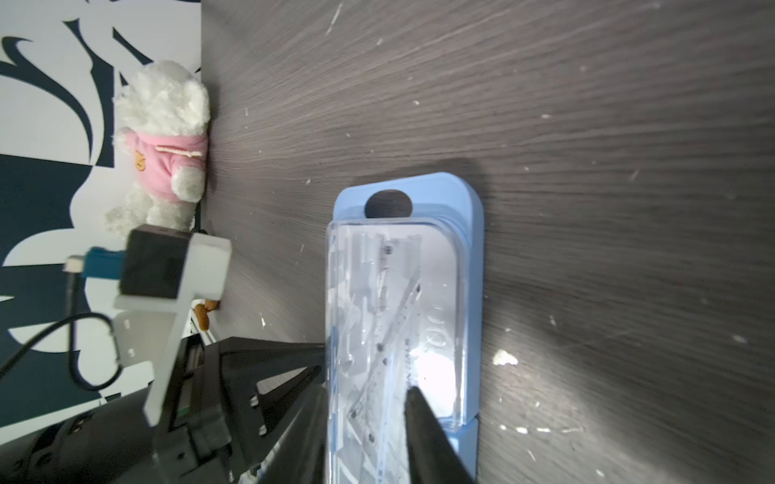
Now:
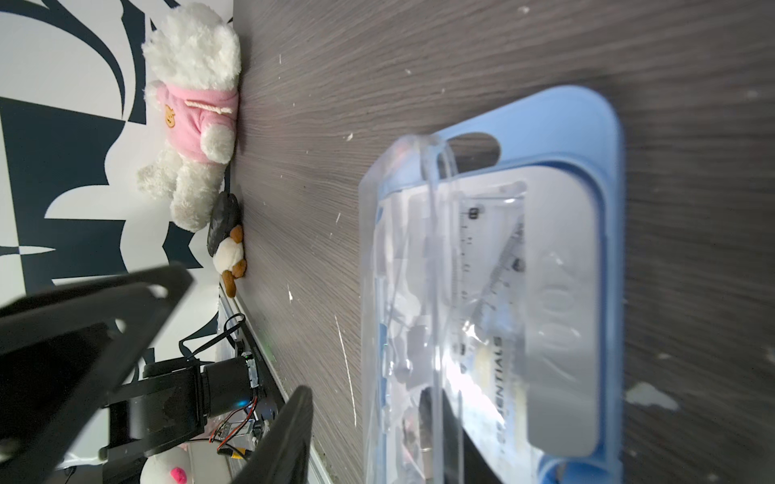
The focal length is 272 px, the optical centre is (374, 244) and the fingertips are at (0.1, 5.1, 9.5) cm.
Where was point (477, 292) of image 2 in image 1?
[395, 306]
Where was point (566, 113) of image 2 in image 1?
[445, 190]
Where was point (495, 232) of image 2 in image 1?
[406, 265]
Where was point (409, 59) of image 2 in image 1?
[347, 125]
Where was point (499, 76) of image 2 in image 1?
[405, 145]
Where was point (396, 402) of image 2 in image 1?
[342, 388]
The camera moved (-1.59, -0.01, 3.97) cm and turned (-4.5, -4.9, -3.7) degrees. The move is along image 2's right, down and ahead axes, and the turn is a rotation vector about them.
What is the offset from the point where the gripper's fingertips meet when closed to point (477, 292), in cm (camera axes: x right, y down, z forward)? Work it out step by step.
Same point in image 1: (395, 306)
Lens distortion: small
Without the rotation = (395, 306) rotated by (4.5, 4.9, 3.7) degrees = (415, 286)
Shift in x = 415 − 477 = -62 px
Pixels from centre = 415 − 374 = 41 px
Depth = (focal length × move right − pixels from centre × move ahead) / shift = (272 × (-1.59) − 41 × 3.97) / (-62) = (-432.48 − 162.77) / (-62) = -595.25 / (-62) = 9.6 cm
Right of the camera = (x − centre x) × depth / focal length = (477 − 374) × 9.6 / 272 = 3.6 cm
Down from the camera = (y − centre y) × depth / focal length = (292 − 244) × 9.6 / 272 = 1.7 cm
From the fingertips = (right, down, depth) − fingertips = (3.6, 1.7, 9.6) − (0.1, 5.1, 9.5) = (3.5, -3.4, 0.1) cm
Between the fingers? no
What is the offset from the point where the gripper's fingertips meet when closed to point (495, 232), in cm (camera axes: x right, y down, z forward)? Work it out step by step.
Same point in image 1: (406, 265)
Lens distortion: small
Without the rotation = (406, 265) rotated by (4.5, 4.9, 3.7) degrees = (429, 247)
Shift in x = 429 − 495 = -66 px
Pixels from centre = 429 − 374 = 55 px
Depth = (focal length × move right − pixels from centre × move ahead) / shift = (272 × (-1.59) − 55 × 3.97) / (-66) = (-432.48 − 218.35) / (-66) = -650.83 / (-66) = 9.9 cm
Right of the camera = (x − centre x) × depth / focal length = (495 − 374) × 9.9 / 272 = 4.4 cm
Down from the camera = (y − centre y) × depth / focal length = (232 − 244) × 9.9 / 272 = -0.4 cm
From the fingertips = (right, down, depth) − fingertips = (4.4, -0.4, 9.9) − (0.1, 5.1, 9.5) = (4.3, -5.5, 0.4) cm
Between the fingers? no
